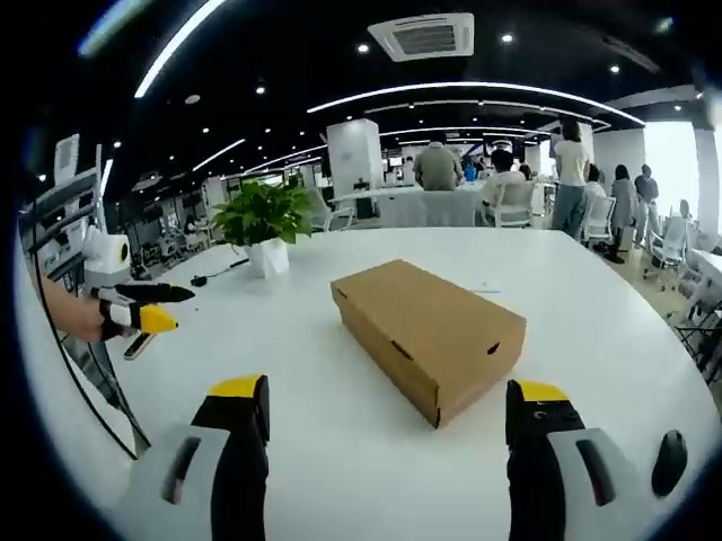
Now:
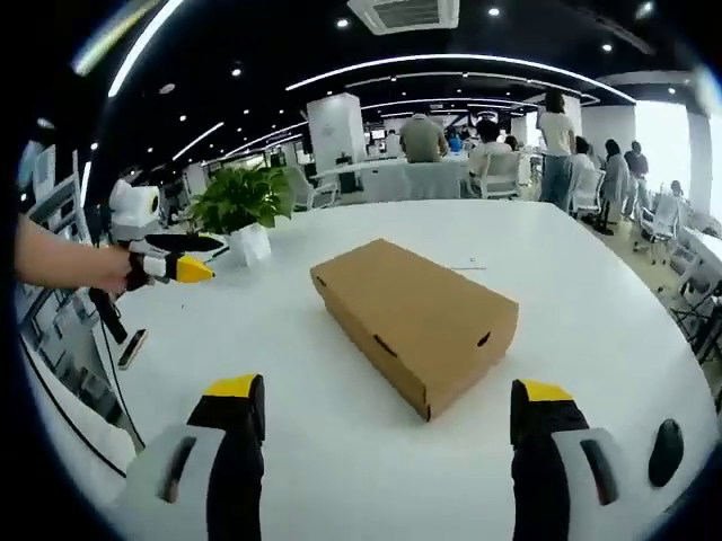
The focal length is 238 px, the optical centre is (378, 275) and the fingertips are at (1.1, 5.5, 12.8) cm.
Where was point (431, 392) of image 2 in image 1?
[443, 395]
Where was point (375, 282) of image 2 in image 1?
[393, 296]
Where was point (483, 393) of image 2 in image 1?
[491, 403]
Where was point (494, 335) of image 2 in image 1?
[503, 345]
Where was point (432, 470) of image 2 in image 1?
[438, 475]
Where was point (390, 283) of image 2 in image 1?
[408, 297]
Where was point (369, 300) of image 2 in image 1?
[387, 311]
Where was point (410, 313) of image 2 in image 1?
[425, 323]
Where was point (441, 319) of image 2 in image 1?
[455, 329]
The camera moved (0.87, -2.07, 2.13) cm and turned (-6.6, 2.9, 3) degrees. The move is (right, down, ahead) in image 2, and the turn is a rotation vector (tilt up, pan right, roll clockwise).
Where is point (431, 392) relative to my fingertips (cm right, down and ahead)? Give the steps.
Same point in image 1: (443, 395)
Lens distortion: significant, but it mostly cancels in the depth
With the camera's turn undone = (443, 395) rotated by (6.6, -2.9, -3) degrees = (433, 358)
Disparity in y = 358 − 392 = -34 px
Pixels from centre = 358 − 275 = 83 px
Depth = (focal length × move down − pixels from centre × move ahead) / disparity = (238 × (-2.07) − 83 × 2.13) / (-34) = (-492.66 − 176.79) / (-34) = -669.45 / (-34) = 19.7 cm
Right of the camera ≈ 4.9 cm
Down from the camera ≈ 10.9 cm
Offset = (right, down, depth) − fingertips = (4.9, 10.9, 19.7) − (1.1, 5.5, 12.8) = (3.8, 5.4, 6.9) cm
Would closing now pinch that exact spot? no
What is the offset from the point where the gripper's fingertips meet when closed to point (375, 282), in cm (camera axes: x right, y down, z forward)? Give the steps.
Same point in image 1: (393, 296)
Lens distortion: small
With the camera's turn undone = (393, 296) rotated by (6.6, -2.9, -3) degrees = (381, 268)
Disparity in y = 268 − 282 = -14 px
Pixels from centre = 268 − 275 = -7 px
Depth = (focal length × move down − pixels from centre × move ahead) / disparity = (238 × (-2.07) − (-7) × 2.13) / (-14) = (-492.66 − (-14.91)) / (-14) = -477.75 / (-14) = 34.1 cm
Right of the camera = (x − centre x) × depth / focal length = (375 − 378) × 34.1 / 238 = -0.4 cm
Down from the camera = (y − centre y) × depth / focal length = (282 − 275) × 34.1 / 238 = 1.0 cm
Offset = (right, down, depth) − fingertips = (-0.4, 1.0, 34.1) − (1.1, 5.5, 12.8) = (-1.5, -4.5, 21.3) cm
Would closing now pinch that exact spot? no
